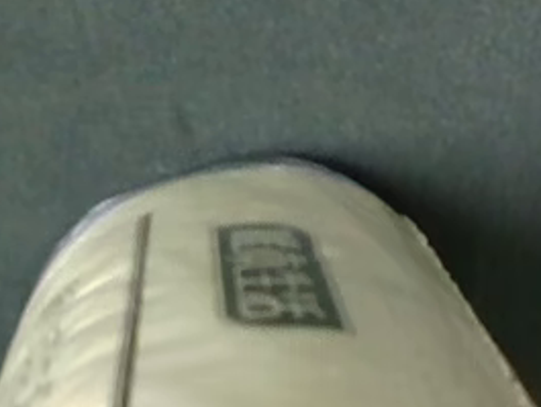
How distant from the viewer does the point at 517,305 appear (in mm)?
182

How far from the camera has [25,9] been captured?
0.165m

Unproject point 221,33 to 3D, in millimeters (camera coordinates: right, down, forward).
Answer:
(-7, -22, 168)

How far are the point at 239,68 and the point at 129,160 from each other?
0.020m

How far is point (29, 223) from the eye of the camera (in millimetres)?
174

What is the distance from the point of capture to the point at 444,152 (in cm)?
17.5

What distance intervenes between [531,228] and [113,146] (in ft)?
0.198

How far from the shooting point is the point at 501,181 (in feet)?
0.578

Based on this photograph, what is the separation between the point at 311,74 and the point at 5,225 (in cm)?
4.8

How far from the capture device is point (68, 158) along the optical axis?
0.172 metres

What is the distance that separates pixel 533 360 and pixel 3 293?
0.079 metres

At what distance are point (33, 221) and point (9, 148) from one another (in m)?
0.011

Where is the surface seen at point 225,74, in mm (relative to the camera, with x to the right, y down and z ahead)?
(-6, -17, 169)

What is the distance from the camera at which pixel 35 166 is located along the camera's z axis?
17.2 cm

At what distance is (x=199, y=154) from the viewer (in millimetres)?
172

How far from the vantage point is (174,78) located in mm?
169

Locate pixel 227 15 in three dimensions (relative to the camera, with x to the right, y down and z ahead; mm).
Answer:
(-6, -25, 167)
